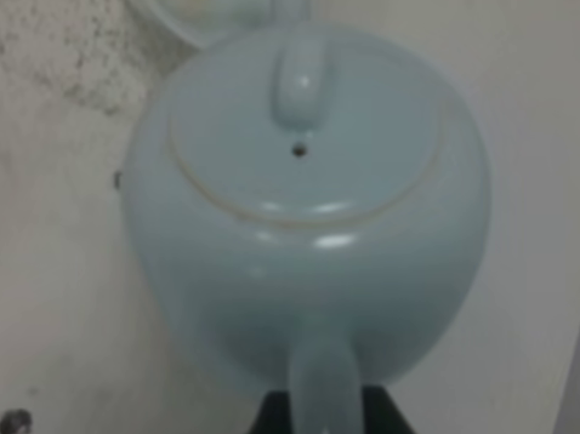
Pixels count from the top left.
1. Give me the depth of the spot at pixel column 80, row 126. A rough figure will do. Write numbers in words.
twenty-two centimetres
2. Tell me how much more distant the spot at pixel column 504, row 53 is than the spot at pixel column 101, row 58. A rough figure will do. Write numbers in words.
eleven centimetres
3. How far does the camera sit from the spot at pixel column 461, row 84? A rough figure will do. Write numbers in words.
thirty-two centimetres
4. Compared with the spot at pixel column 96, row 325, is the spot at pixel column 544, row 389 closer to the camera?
no
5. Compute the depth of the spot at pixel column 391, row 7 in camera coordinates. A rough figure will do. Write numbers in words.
thirty centimetres
